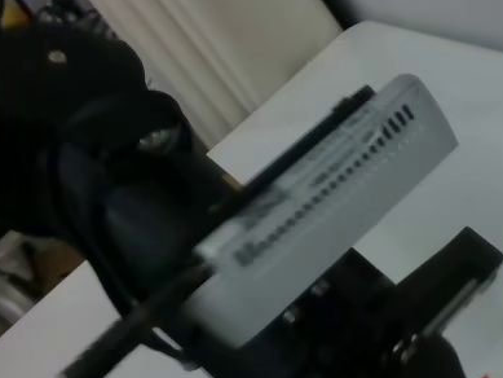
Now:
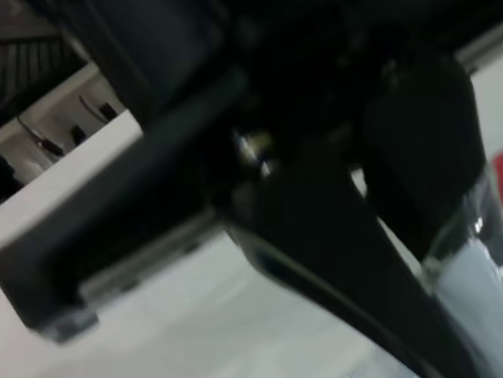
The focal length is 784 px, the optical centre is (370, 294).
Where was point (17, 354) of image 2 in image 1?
out of view
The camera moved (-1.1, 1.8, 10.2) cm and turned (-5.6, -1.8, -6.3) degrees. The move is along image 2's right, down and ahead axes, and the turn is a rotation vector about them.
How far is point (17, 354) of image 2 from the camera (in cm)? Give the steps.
Same point in image 1: out of view, so can't triangulate
Depth by eye: about 44.1 cm
